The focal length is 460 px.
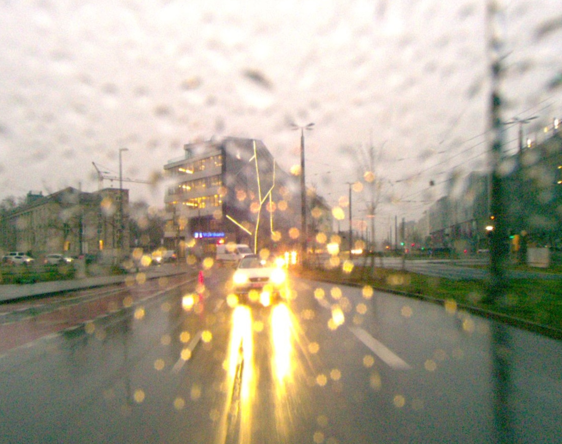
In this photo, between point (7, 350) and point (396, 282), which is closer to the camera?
point (7, 350)

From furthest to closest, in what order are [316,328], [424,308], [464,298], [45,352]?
1. [464,298]
2. [424,308]
3. [316,328]
4. [45,352]

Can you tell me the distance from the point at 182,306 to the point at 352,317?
575 cm

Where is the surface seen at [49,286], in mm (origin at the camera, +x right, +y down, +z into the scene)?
(-11041, 3085, 21134)

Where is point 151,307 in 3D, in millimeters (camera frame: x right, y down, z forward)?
(-4038, 2666, 13990)

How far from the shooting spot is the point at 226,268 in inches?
2111

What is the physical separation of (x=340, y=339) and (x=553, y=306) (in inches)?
280

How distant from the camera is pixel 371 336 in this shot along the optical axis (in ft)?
28.7

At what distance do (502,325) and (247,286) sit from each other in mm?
7930

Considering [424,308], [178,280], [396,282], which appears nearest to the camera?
[424,308]

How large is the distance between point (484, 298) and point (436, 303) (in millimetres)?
2392

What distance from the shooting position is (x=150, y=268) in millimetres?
36284

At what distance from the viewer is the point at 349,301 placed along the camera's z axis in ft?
46.5

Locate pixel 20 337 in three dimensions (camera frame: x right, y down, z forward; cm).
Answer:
(-560, 246, 941)

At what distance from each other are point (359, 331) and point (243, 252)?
42780mm

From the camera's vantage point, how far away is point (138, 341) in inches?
345

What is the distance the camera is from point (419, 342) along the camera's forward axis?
8003mm

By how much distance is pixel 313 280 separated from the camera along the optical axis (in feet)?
75.4

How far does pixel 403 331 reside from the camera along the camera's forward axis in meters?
9.08

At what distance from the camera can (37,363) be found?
7.06 m

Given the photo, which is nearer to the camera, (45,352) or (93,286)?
(45,352)

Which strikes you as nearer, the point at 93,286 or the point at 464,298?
the point at 464,298

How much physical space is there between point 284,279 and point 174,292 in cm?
529
